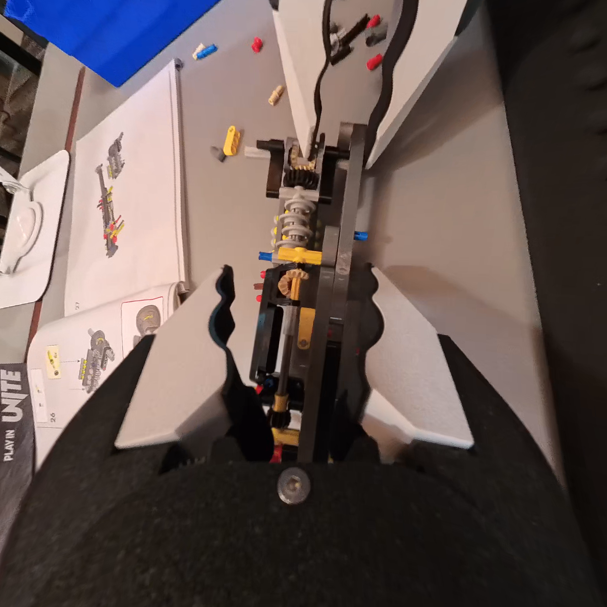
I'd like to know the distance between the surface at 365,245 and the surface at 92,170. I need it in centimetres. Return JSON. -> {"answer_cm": 37.4}
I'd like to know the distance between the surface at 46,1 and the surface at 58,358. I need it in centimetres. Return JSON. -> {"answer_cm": 35.1}
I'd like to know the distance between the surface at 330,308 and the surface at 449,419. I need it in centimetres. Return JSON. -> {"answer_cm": 8.4}
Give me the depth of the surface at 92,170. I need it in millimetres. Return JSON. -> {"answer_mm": 333}
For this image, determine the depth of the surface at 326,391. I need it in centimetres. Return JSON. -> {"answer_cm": 14.0}
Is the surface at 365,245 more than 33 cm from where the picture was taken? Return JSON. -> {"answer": false}
